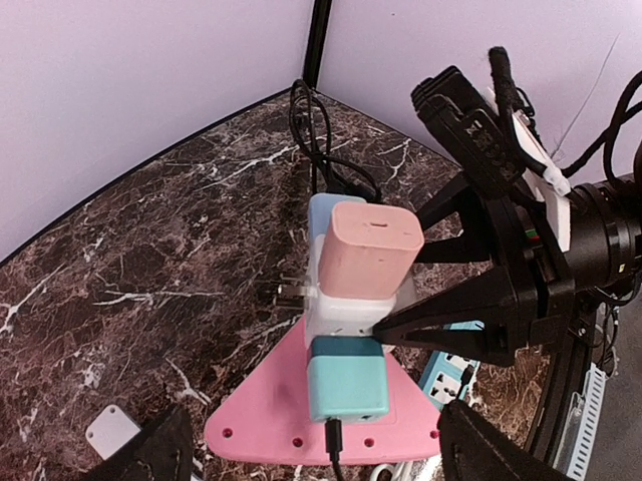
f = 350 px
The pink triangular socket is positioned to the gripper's left.
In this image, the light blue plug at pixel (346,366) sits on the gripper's right.
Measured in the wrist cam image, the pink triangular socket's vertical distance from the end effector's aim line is 7.7 centimetres down.
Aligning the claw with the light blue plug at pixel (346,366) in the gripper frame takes 1.5 centimetres right and 4.3 centimetres down.
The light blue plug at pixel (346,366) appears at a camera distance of 17.3 centimetres.
